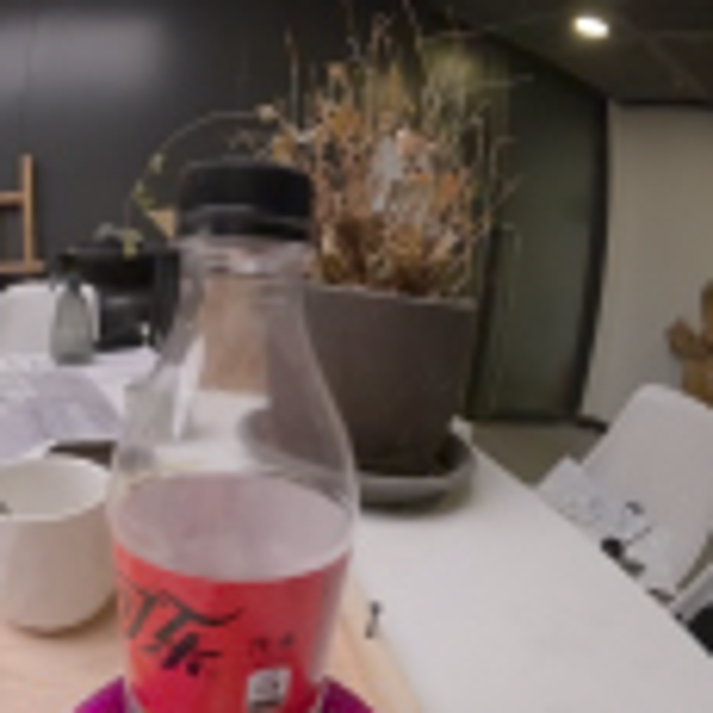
In this image, the depth of the white mug at pixel [46, 536] is roughly 23 cm.
In this image, the depth of the spot at [635, 325] is roughly 371 cm.
In this image, the depth of the spot at [83, 387] is roughly 71 cm.
In this image, the depth of the spot at [443, 598] is roughly 38 cm.
In this image, the depth of the spot at [536, 623] is roughly 36 cm.
